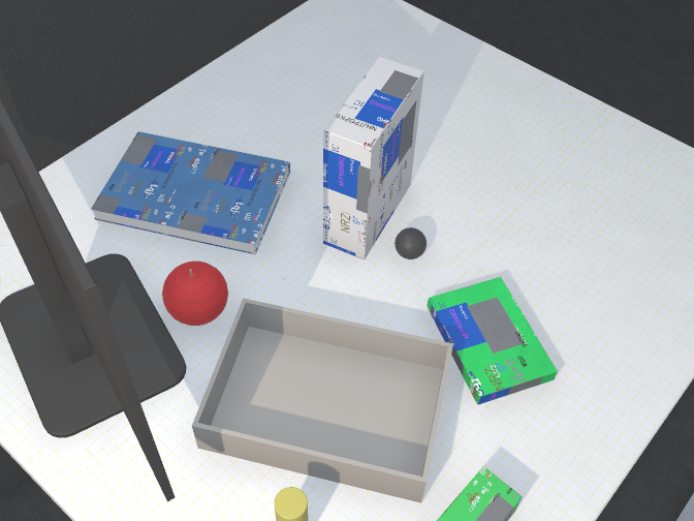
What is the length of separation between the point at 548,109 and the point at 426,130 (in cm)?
20.1

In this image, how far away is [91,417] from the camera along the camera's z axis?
0.901m

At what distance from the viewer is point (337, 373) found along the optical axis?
95.1cm

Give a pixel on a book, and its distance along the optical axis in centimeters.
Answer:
(193, 192), 110.0 centimeters

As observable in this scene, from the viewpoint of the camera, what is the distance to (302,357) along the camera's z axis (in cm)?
96.4

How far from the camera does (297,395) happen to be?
0.932m

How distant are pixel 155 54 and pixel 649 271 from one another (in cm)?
79.5

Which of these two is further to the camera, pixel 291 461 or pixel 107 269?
pixel 107 269

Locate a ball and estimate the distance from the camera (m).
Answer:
(410, 243), 1.033 m

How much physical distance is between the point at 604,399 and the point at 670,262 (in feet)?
0.794

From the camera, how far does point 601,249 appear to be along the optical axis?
108.1 cm

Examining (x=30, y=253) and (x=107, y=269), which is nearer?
(x=30, y=253)

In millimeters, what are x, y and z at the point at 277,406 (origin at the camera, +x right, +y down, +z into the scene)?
(-80, 167, 922)

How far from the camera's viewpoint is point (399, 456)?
2.915 ft

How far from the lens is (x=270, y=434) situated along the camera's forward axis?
35.47 inches

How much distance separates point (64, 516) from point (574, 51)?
1.946 meters

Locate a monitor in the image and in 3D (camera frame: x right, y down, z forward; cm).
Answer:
[24,319], at (-39.2, 7.2, 97.9)

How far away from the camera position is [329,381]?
0.944 metres

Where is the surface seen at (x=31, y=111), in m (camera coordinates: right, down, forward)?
(-0.442, -0.209, 1.132)

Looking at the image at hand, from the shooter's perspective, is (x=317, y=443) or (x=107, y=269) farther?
(x=107, y=269)

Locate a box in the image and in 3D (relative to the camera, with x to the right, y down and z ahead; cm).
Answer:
(491,340), at (17.1, 9.5, 96.3)
